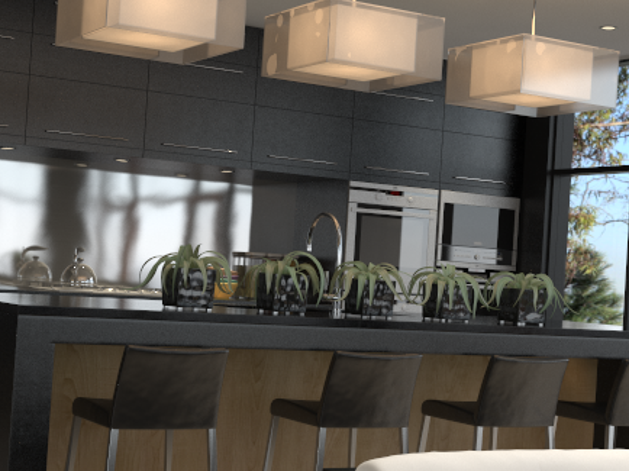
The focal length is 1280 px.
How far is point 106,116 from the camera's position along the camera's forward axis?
745cm

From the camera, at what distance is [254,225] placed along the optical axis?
343 inches

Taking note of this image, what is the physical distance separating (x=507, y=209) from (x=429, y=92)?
3.38 ft

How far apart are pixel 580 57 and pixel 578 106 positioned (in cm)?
37

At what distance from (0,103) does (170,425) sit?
3.46 m

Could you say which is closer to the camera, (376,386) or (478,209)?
(376,386)

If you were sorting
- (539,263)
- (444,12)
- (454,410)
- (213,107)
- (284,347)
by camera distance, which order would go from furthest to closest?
1. (539,263)
2. (213,107)
3. (444,12)
4. (454,410)
5. (284,347)

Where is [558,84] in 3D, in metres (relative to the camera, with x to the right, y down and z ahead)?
(1.05, -0.65, 5.52)

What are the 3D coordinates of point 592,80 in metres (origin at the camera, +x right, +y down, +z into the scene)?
(1.22, -0.68, 5.61)

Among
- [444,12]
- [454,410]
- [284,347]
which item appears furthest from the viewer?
[444,12]

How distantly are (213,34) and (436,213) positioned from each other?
416 centimetres

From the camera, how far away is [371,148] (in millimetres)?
8363

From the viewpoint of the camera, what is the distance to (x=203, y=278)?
452 centimetres

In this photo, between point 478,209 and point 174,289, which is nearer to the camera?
point 174,289

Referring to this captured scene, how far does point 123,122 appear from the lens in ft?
24.6

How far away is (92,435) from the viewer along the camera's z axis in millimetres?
4758

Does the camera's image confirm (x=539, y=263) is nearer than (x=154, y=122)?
No

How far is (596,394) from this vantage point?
6.00 m

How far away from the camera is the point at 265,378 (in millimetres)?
5124

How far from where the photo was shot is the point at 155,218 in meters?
8.35

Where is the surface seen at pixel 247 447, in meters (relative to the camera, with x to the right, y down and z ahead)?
(-0.27, 0.84, 5.08)

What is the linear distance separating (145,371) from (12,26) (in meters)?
3.61

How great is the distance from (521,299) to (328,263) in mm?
3189
